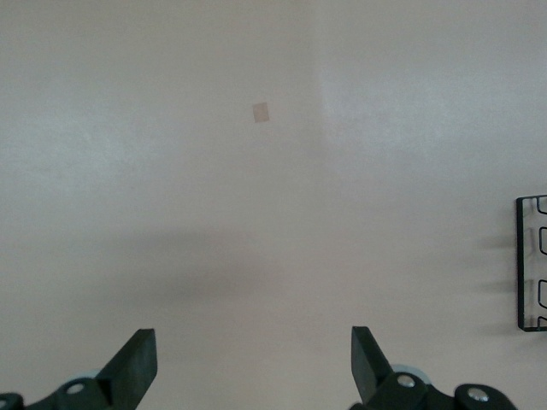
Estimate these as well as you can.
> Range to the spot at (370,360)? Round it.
Looking through the camera, the spot at (370,360) is about 12 cm away.
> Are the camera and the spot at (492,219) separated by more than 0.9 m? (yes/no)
No
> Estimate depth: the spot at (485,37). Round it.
The spot at (485,37) appears at a camera distance of 51 cm.
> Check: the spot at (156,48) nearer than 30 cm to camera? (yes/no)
No
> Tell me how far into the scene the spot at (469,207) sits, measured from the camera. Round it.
From the lens, the spot at (469,207) is about 54 cm away.
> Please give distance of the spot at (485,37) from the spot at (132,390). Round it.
Between the spot at (485,37) and the spot at (132,390), the distance is 64 cm.
